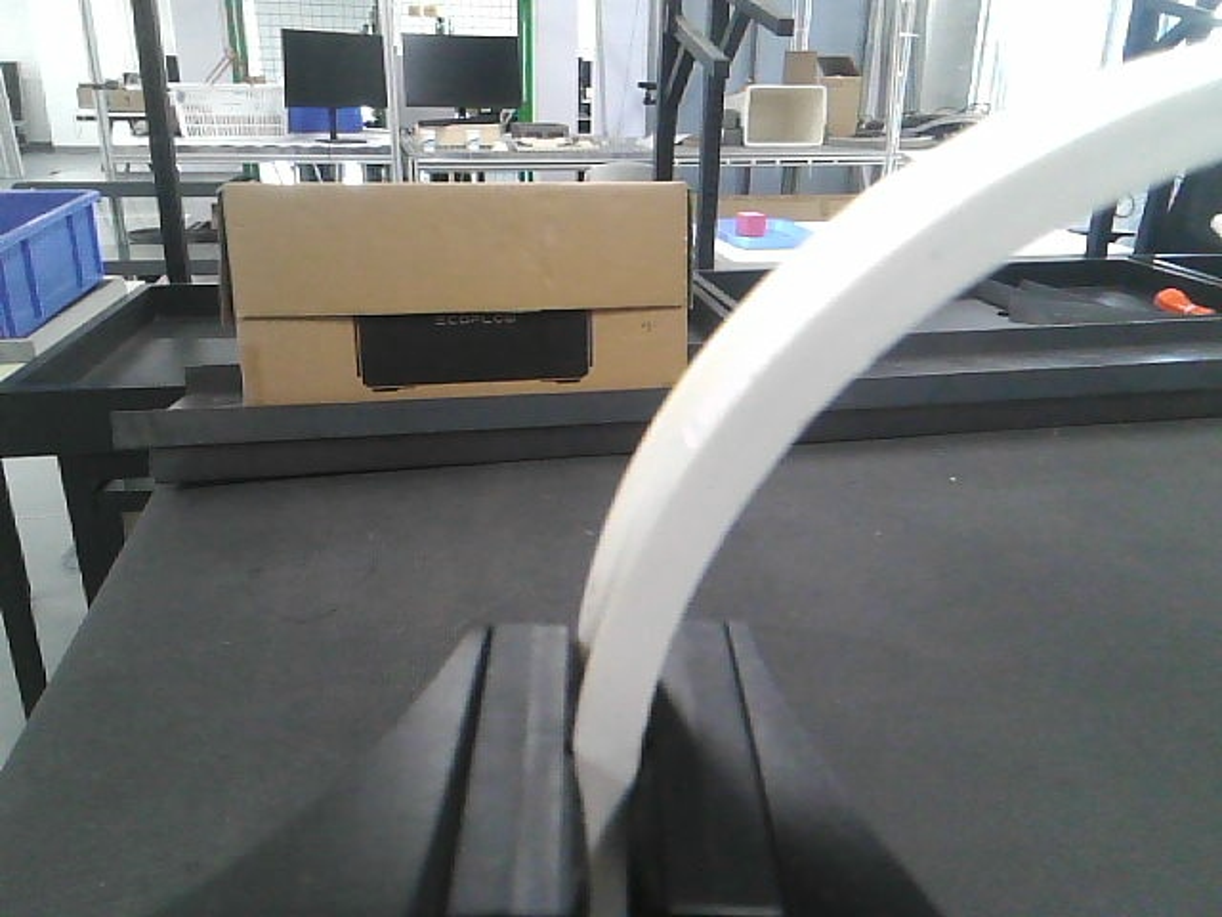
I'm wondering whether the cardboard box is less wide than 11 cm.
no
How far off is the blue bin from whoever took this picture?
~145.3 cm
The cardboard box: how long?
~45.1 cm
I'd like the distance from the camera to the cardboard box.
~93.0 cm
